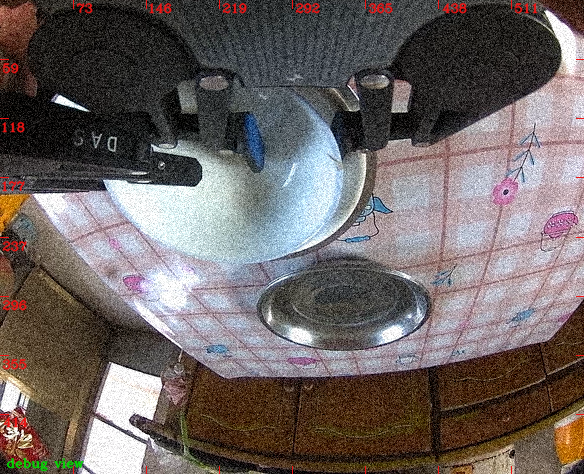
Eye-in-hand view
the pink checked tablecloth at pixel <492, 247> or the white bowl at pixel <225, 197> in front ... The white bowl.
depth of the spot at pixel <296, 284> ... 316 mm.
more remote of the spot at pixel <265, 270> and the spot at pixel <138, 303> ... The spot at pixel <138, 303>.
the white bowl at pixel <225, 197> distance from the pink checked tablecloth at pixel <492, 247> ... 282 mm.
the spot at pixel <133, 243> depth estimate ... 310 mm.
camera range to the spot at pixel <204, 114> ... 73 mm.
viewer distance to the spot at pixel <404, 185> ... 216 mm.
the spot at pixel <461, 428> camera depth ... 458 mm.
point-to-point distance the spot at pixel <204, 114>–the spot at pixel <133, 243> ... 304 mm.
